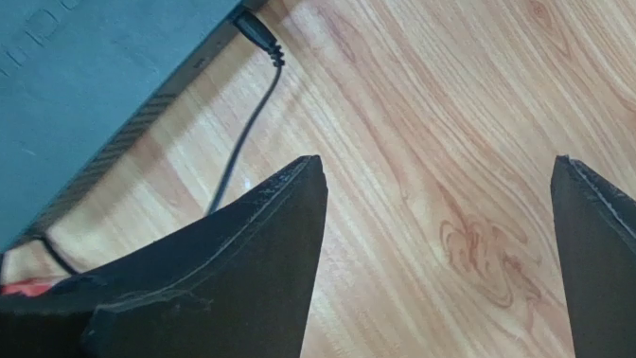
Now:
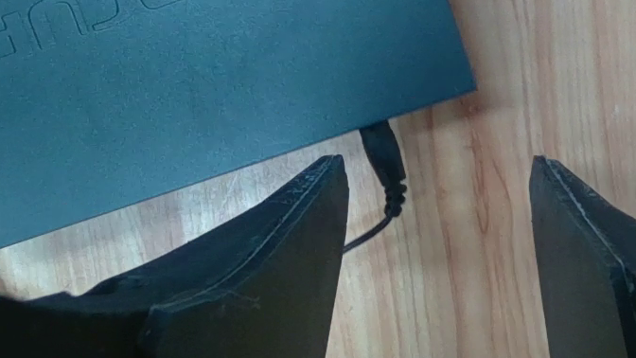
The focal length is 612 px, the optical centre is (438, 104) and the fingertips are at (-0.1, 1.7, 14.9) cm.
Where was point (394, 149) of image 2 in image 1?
[262, 26]
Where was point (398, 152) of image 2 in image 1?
[264, 25]
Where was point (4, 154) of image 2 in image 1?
[28, 140]
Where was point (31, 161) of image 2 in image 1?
[47, 136]
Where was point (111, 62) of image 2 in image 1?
[65, 51]
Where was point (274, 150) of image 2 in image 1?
[184, 55]
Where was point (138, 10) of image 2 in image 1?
[67, 13]
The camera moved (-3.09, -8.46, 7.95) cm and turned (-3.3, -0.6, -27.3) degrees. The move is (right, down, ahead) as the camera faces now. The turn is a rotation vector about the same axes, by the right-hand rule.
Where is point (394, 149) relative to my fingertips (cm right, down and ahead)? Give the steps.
Match in image 1: (262, 26)
Lens distortion: small
Without the rotation = (262, 26) rotated by (3.3, 0.6, 27.3) degrees = (331, -80)
Shift in y = -80 − 149 = -229 px
Pixels from centre = -80 − 104 = -184 px
Depth = (focal length × move down − pixels from centre × move ahead) ÷ shift = (612 × (-8.46) − (-184) × 7.95) ÷ (-229) = (-5177.52 − (-1462.8)) ÷ (-229) = -3714.72 ÷ (-229) = 16.2 cm
Right of the camera = (x − centre x) × depth ÷ focal length = (394 − 438) × 16.2 ÷ 612 = -1.2 cm
Down from the camera = (y − centre y) × depth ÷ focal length = (149 − 104) × 16.2 ÷ 612 = 1.2 cm
Offset = (right, down, depth) − fingertips = (-1.2, 1.2, 16.2) − (-0.1, 1.7, 14.9) = (-1.1, -0.5, 1.3) cm
Between the fingers? maybe
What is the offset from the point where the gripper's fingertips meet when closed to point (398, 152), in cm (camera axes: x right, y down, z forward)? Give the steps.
Match in image 1: (264, 25)
Lens distortion: small
Without the rotation = (264, 25) rotated by (3.3, 0.6, 27.3) degrees = (333, -80)
Shift in y = -80 − 152 = -232 px
Pixels from centre = -80 − 104 = -184 px
Depth = (focal length × move down − pixels from centre × move ahead) ÷ shift = (612 × (-8.46) − (-184) × 7.95) ÷ (-232) = (-5177.52 − (-1462.8)) ÷ (-232) = -3714.72 ÷ (-232) = 16.0 cm
Right of the camera = (x − centre x) × depth ÷ focal length = (398 − 438) × 16.0 ÷ 612 = -1.0 cm
Down from the camera = (y − centre y) × depth ÷ focal length = (152 − 104) × 16.0 ÷ 612 = 1.3 cm
Offset = (right, down, depth) − fingertips = (-1.0, 1.3, 16.0) − (-0.1, 1.7, 14.9) = (-0.9, -0.4, 1.1) cm
Between the fingers? maybe
